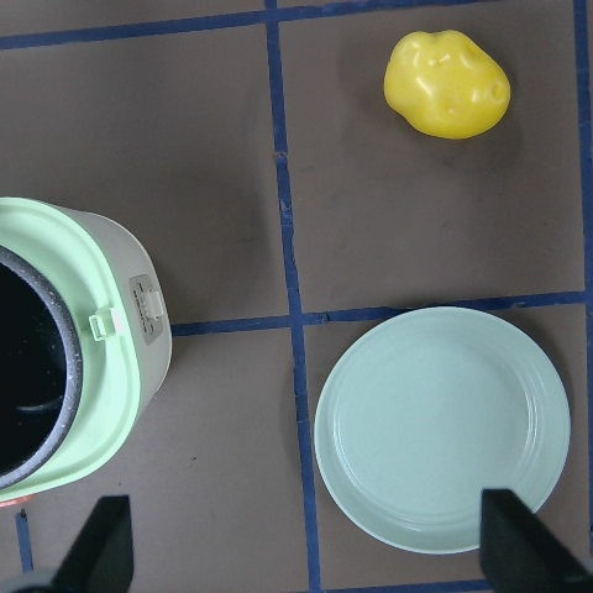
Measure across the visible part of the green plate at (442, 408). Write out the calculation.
Real size ≈ 20.1 cm
Opposite edges: (333, 494), (549, 361)
Size in pixels = √((549 − 333)² + (494 − 361)²) = 254 px
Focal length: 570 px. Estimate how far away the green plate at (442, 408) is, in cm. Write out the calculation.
Distance = focal length × real size ÷ size in pixels = 570 × 20.1 ÷ 254 = 45.1 cm
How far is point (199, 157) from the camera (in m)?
0.457
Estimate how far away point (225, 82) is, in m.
0.451
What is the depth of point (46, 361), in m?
0.423
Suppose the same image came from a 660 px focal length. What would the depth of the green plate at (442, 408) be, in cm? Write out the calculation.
Distance = focal length × real size ÷ size in pixels = 660 × 20.1 ÷ 254 = 52.2 cm
